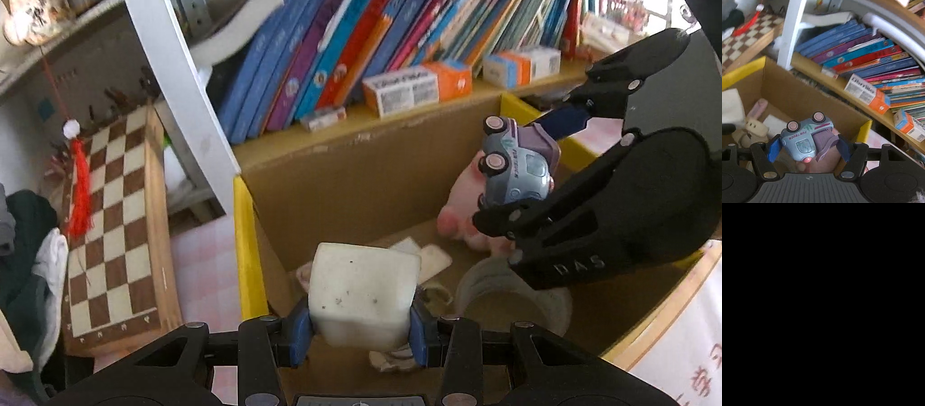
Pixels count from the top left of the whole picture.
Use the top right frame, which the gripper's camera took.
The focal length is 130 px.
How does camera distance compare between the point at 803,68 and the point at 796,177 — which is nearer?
the point at 796,177

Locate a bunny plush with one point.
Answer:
(754, 125)

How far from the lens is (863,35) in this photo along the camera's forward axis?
0.330 m

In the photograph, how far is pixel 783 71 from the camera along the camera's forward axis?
23.1 cm

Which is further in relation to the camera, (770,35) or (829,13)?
(770,35)

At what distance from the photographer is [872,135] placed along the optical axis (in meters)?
0.354

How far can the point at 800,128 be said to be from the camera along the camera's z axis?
0.120 meters

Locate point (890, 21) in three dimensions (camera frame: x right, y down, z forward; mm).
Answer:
(257, -292, 370)

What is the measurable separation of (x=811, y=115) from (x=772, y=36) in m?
0.291

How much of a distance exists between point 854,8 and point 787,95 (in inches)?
18.17

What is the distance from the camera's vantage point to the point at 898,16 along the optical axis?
0.269 m

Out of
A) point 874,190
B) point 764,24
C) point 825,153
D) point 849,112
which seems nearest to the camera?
point 874,190

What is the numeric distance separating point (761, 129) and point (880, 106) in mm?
321

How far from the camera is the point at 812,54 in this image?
0.426m

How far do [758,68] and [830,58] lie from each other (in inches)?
9.54

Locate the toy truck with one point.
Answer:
(803, 139)

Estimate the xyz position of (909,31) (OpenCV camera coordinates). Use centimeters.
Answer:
(30.6, -24.0, 33.6)

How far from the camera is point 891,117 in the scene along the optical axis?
0.384 meters

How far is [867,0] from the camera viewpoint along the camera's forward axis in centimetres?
28.7
